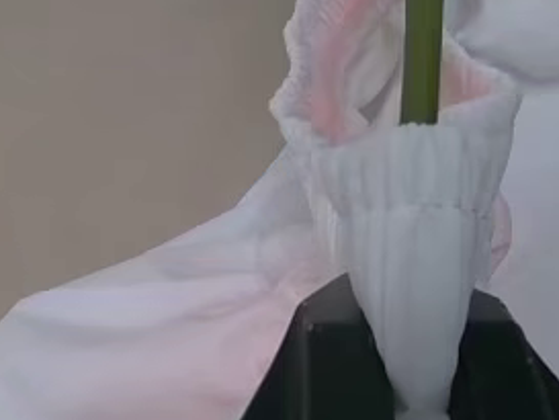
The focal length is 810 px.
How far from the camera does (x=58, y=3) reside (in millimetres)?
337

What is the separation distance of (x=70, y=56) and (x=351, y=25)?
0.200m

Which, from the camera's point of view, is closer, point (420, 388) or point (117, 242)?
point (420, 388)

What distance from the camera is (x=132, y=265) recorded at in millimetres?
246

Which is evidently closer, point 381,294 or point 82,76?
point 381,294

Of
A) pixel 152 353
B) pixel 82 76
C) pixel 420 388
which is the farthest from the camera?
pixel 82 76

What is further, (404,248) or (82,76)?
(82,76)

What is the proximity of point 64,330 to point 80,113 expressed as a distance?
0.093 m

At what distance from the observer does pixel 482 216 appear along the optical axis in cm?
7.5

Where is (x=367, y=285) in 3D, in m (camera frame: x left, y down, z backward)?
(-0.008, 0.007, -0.073)

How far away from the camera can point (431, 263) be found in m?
0.072

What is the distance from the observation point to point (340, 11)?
0.141 m

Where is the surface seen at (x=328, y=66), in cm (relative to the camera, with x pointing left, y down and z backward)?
(-0.8, -2.3, -13.5)

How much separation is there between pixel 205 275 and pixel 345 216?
171 millimetres

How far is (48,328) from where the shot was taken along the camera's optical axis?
238 mm

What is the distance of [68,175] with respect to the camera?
0.929 feet

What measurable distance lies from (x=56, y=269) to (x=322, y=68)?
6.19 inches

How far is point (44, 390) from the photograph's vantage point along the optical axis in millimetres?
230

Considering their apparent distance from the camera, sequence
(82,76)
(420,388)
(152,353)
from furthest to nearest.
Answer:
1. (82,76)
2. (152,353)
3. (420,388)

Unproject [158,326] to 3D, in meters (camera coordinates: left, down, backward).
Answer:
(0.035, 0.034, -0.236)

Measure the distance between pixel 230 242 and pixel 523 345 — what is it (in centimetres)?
18.3

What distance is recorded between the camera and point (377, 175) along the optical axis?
0.074 metres
